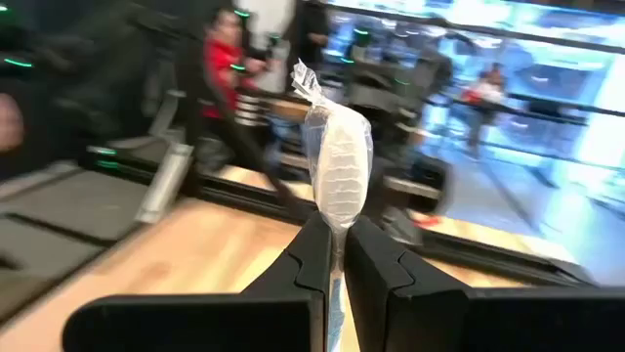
Q: Which one is closer up, the spot at pixel 537,78 or the wrapped white toothbrush at pixel 337,161?
A: the wrapped white toothbrush at pixel 337,161
Q: Which one is closer up, the spot at pixel 601,272 or the spot at pixel 604,206?
A: the spot at pixel 601,272
Q: Which one is closer up, the spot at pixel 479,50 or the spot at pixel 308,258?
A: the spot at pixel 308,258
Q: Please compute the straight-line distance between the spot at pixel 532,20 and the wrapped white toothbrush at pixel 337,161. Roughly is fine. Spell it out.
A: four hundred sixty-eight centimetres
Q: From the camera, how far is the spot at pixel 481,71? Roughly is fine. Spell it out.
A: three hundred eighty-two centimetres
